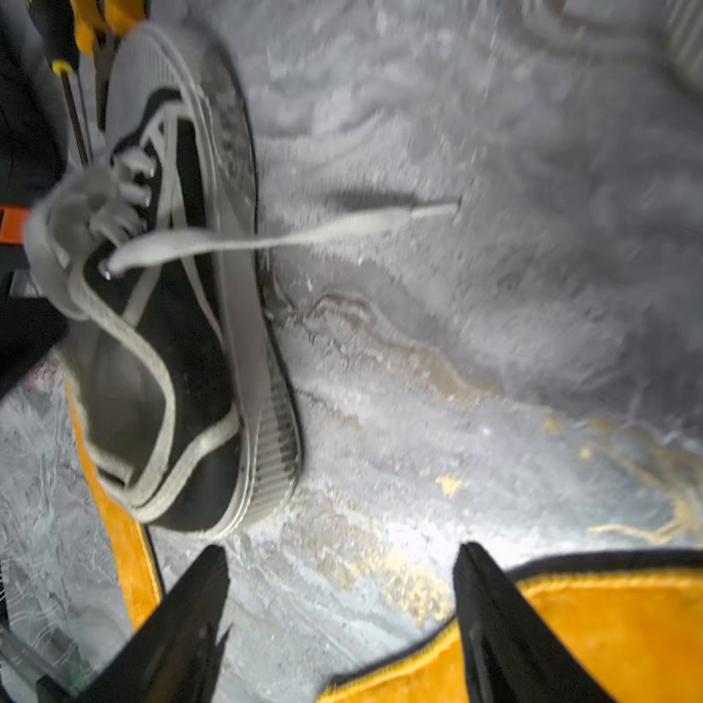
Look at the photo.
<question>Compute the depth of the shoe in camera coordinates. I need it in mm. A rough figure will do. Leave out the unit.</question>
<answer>165</answer>
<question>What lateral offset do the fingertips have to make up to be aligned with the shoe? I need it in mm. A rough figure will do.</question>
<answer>left 76</answer>
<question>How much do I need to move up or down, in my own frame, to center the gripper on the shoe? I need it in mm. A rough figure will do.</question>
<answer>up 17</answer>
